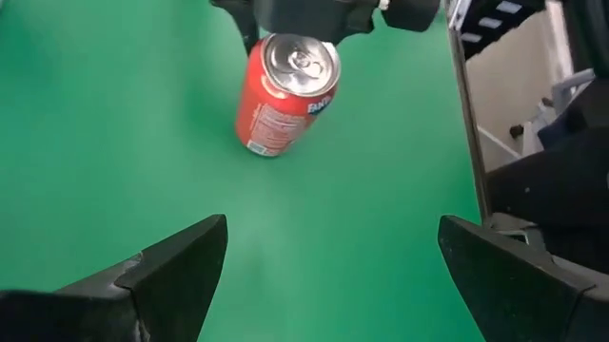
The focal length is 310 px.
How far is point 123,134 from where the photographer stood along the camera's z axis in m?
0.266

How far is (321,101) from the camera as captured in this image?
8.23 inches

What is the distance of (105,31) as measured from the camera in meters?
0.287

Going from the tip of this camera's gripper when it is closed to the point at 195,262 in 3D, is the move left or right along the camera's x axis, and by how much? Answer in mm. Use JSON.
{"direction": "left", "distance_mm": 40}

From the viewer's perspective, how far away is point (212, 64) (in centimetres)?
31.4

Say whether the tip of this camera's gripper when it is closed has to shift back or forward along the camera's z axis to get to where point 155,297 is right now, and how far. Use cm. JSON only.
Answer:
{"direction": "back", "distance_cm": 4.5}

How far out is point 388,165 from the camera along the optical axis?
0.350 m

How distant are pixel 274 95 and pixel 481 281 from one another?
160 mm

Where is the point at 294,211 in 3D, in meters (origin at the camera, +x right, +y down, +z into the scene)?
(-0.012, 0.036, 0.298)

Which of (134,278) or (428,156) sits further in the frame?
(428,156)

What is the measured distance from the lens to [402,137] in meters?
0.369

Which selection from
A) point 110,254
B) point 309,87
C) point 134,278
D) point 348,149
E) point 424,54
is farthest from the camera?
point 424,54

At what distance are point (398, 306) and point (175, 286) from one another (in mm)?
286

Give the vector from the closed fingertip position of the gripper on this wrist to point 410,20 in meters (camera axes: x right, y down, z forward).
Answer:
(0.056, -0.118, 0.087)

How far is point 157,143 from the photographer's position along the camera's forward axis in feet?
0.896

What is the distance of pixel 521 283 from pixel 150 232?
0.839ft

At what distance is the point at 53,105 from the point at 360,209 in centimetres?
29.1

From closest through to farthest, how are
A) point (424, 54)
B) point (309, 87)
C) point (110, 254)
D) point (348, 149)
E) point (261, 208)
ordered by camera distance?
point (309, 87), point (110, 254), point (261, 208), point (348, 149), point (424, 54)

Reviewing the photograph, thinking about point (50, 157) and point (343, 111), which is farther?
point (343, 111)

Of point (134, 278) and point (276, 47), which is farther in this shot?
point (276, 47)

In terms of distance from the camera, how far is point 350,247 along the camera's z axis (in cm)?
30.8

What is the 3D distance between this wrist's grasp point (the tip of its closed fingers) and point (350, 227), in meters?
0.210

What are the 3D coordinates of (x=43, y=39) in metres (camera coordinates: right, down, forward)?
(-0.231, -0.118, 0.267)

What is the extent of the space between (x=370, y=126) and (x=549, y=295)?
0.305m

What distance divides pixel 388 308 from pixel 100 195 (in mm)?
280

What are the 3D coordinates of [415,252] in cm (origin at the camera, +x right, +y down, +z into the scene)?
(11.6, 8.4, 33.1)

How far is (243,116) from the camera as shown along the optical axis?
25.1 centimetres
